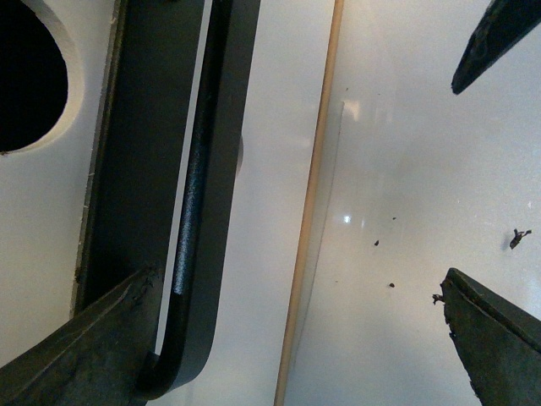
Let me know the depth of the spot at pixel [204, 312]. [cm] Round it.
9 cm
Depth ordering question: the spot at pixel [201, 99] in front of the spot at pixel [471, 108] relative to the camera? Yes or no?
yes
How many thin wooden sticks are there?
One.
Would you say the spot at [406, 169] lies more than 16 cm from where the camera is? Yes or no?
yes
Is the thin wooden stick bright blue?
No, it's light brown.
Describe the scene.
A thin light-brown stick lies across a glossy whitish surface with a few small dark specks on it. To its left is a long black part with a rounded end, next to a pale panel with a round dark hole. Dark gripper parts reach in from the edges of the view.
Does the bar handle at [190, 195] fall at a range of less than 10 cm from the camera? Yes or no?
yes
